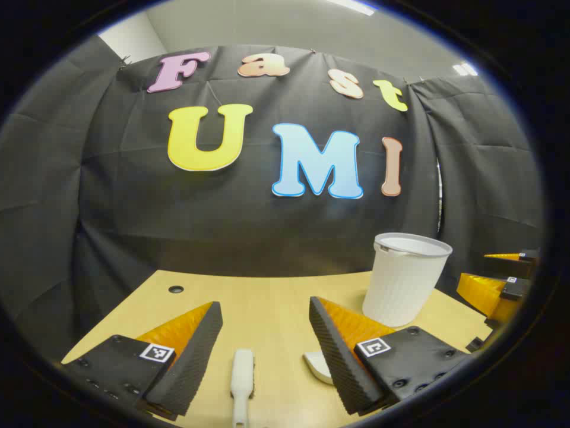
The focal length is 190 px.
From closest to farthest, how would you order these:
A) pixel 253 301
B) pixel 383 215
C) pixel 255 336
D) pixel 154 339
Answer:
pixel 154 339, pixel 255 336, pixel 253 301, pixel 383 215

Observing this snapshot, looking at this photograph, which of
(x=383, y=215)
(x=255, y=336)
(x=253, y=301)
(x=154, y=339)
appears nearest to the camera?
(x=154, y=339)

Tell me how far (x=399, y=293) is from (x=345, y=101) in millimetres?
888

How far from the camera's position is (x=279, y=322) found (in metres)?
0.461

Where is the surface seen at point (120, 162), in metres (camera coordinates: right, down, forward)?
(-0.673, -0.253, 0.540)

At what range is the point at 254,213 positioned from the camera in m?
0.681

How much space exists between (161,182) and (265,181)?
15.72 inches

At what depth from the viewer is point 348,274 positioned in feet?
2.685

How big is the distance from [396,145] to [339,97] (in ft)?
1.248

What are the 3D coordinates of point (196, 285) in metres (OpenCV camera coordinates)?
(-0.322, 0.306, 0.607)

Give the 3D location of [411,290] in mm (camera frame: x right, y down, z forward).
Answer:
(331, 213, 367)

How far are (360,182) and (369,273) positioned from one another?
49.1cm

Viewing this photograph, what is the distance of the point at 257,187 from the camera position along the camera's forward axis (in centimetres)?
67.6

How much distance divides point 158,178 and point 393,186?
998 mm

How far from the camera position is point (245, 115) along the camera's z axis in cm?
64.7

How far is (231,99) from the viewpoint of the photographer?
0.629 m

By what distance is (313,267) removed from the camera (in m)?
0.755

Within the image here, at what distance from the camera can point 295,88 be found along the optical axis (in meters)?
0.672

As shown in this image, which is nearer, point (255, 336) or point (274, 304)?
point (255, 336)

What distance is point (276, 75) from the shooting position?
64.5 cm

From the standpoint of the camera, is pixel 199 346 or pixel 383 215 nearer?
pixel 199 346

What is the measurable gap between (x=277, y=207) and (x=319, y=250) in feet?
0.848

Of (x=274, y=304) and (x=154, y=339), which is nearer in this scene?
(x=154, y=339)
